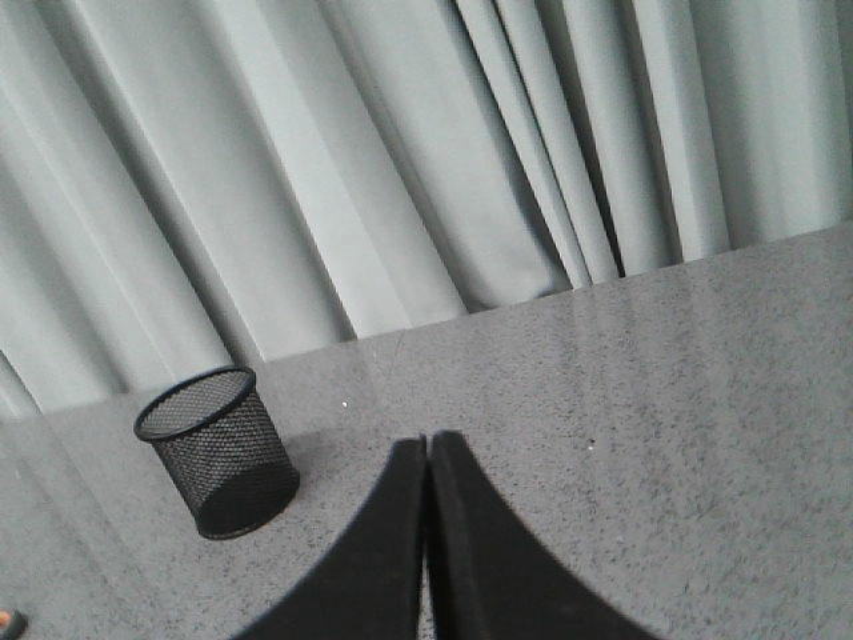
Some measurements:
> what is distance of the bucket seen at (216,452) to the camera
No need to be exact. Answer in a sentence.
In camera coordinates, the bucket seen at (216,452) has a depth of 18 inches.
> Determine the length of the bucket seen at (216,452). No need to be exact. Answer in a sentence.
The real-world length of the bucket seen at (216,452) comes to approximately 5 inches.
